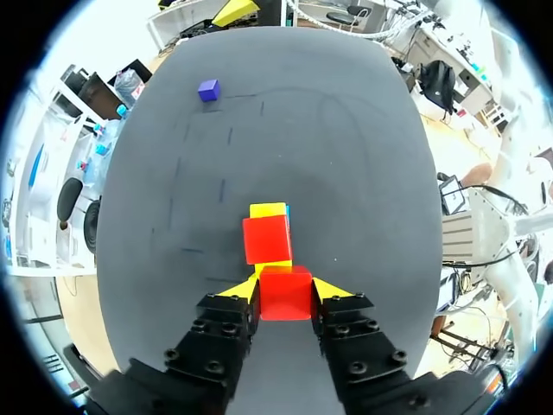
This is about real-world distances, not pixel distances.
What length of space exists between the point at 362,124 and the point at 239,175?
0.224 meters

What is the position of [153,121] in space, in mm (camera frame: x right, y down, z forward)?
(-267, -183, 265)

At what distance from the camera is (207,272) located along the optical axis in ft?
0.728

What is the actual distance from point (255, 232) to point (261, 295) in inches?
1.61

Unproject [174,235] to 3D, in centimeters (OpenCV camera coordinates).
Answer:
(-16.1, 3.6, 22.9)

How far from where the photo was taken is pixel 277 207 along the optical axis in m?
0.149

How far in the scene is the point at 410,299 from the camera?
21.9 centimetres

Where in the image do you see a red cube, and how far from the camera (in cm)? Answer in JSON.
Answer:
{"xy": [285, 298], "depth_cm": 9.6}

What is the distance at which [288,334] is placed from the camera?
8.25 inches

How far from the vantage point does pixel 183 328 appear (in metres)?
0.203

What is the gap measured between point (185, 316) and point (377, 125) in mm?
446

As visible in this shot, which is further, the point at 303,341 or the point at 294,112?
the point at 294,112

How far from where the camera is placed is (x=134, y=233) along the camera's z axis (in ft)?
0.741

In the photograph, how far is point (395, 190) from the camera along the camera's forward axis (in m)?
0.250

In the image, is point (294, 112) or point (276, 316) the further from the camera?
point (294, 112)

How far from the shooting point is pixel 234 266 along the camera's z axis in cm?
22.5

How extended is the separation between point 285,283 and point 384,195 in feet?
0.732

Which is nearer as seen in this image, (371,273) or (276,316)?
(276,316)
